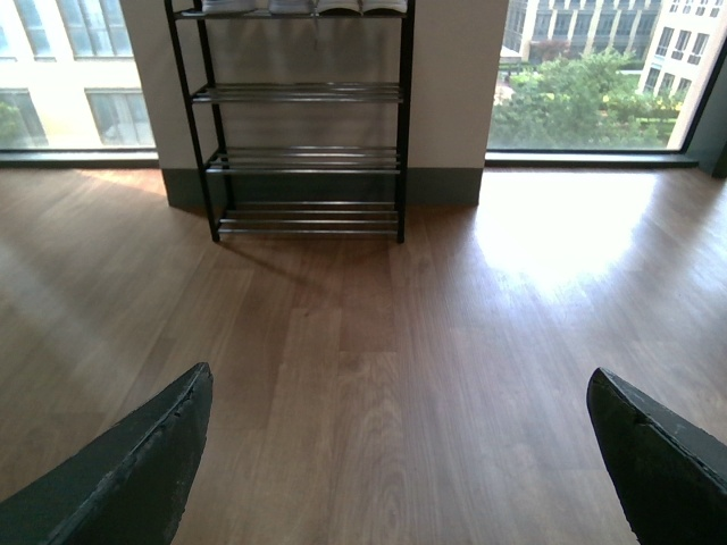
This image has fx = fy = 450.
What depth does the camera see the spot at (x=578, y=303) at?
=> 38.3 in.
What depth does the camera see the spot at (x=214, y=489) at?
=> 24.1 in.
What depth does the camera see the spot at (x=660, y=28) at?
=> 56.2 in.
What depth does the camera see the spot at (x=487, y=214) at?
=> 53.0 in.
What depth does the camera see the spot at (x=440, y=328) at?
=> 35.3 in.
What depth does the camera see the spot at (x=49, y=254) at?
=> 43.5 in.
